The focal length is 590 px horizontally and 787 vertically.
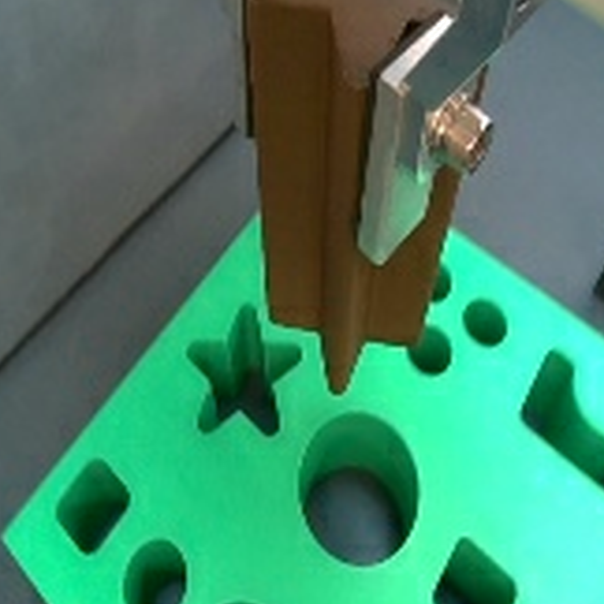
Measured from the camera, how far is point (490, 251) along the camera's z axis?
1.230 feet

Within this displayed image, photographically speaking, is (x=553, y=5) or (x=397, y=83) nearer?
(x=397, y=83)

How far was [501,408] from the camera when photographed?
0.274 meters

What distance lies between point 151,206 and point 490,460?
0.801 feet

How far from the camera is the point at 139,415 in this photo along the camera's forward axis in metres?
0.274

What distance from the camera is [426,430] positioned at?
0.884ft

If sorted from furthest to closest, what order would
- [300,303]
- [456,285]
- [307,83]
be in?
[456,285] > [300,303] > [307,83]

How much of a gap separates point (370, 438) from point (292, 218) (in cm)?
14.8

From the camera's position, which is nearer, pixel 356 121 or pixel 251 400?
pixel 356 121

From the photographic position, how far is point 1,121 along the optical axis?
330 mm

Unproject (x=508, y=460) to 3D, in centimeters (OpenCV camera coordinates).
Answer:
(9.2, 5.3, 26.3)

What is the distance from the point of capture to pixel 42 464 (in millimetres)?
316

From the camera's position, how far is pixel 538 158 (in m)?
0.409

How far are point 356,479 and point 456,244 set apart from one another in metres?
0.108

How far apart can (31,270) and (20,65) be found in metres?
0.091

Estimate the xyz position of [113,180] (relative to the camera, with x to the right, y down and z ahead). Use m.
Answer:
(-0.121, -0.058, 0.370)

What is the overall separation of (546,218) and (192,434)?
0.840 ft

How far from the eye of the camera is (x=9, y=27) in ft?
1.081

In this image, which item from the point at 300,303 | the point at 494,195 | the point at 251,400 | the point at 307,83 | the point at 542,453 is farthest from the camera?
the point at 494,195

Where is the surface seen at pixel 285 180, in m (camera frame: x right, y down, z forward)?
(-0.004, -0.024, 0.152)

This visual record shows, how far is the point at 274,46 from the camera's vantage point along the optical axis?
129 millimetres

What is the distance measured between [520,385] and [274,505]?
123mm

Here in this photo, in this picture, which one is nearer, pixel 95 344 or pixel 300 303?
pixel 300 303
